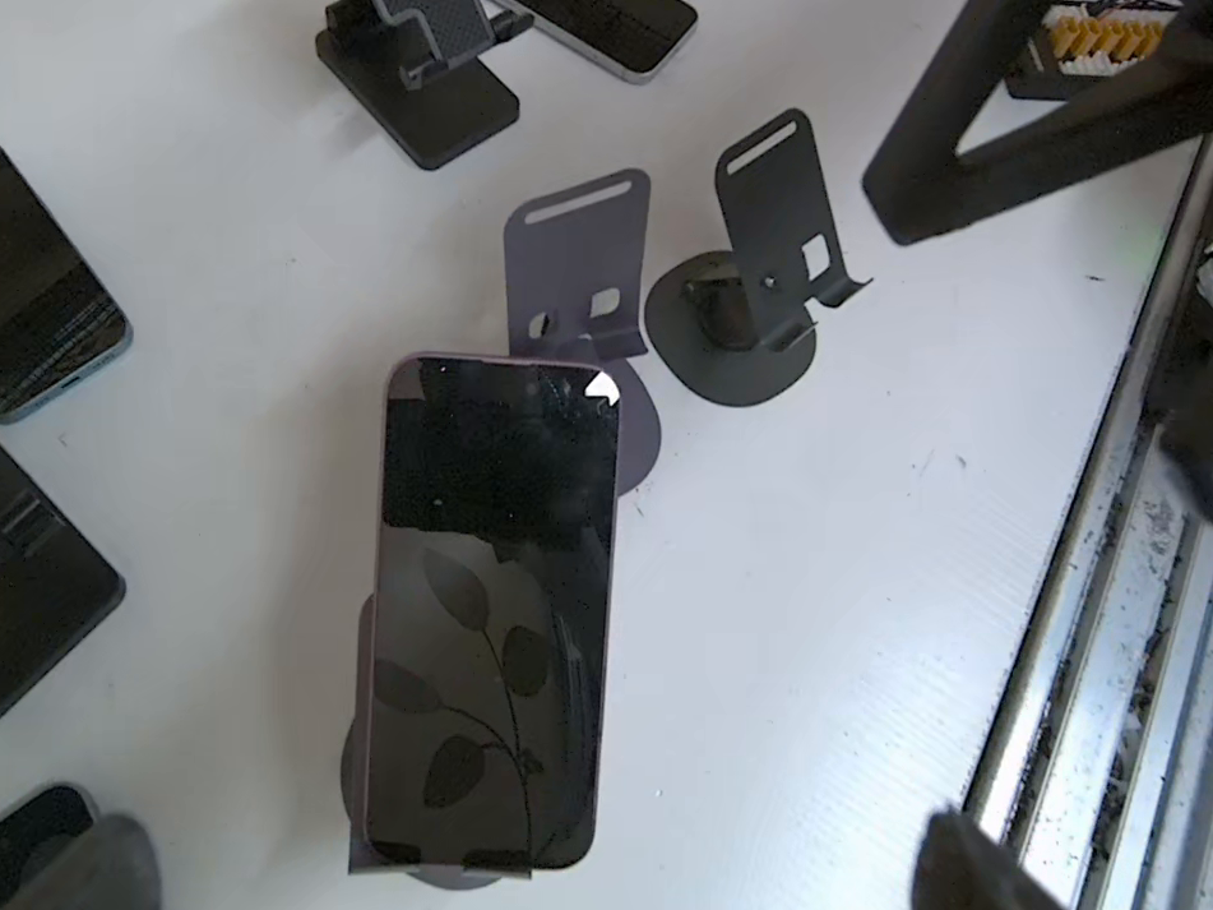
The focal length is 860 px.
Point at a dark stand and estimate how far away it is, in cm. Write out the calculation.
Position in the image: (776, 204)
Opposite edges: (682, 381), (822, 178)
Size in pixels = √((822 - 682)² + (381 - 178)²) = 247 px
Physical size ≈ 10.8 cm
Distance from the camera = focal length × physical size / size in pixels = 860 × 10.8 / 247 = 37.6 cm
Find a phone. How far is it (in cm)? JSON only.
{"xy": [27, 322], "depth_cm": 39.8}
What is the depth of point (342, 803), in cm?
31.9
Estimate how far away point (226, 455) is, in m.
0.38
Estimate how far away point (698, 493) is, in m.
0.39
